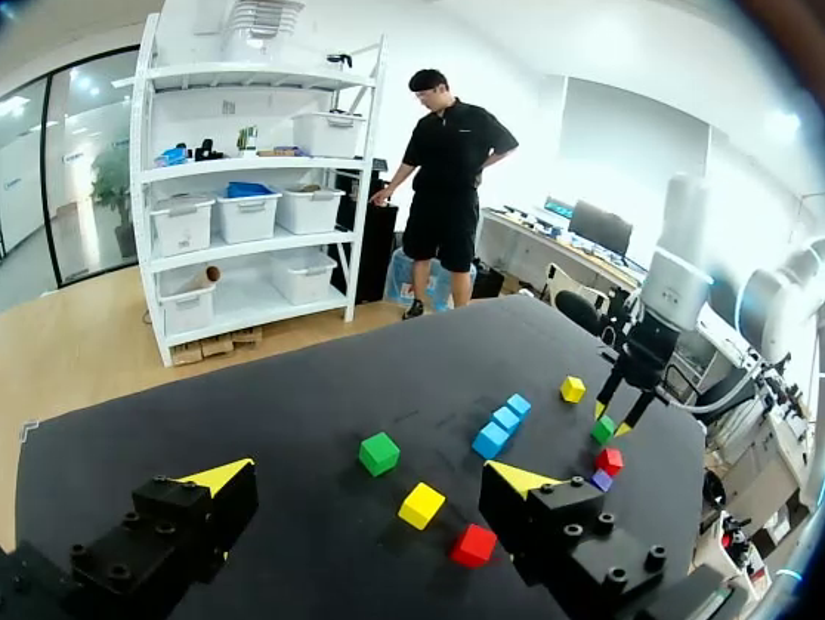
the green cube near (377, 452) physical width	4 centimeters.
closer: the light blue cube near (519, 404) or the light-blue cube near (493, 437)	The light-blue cube.
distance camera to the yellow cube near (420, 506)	26 centimeters.
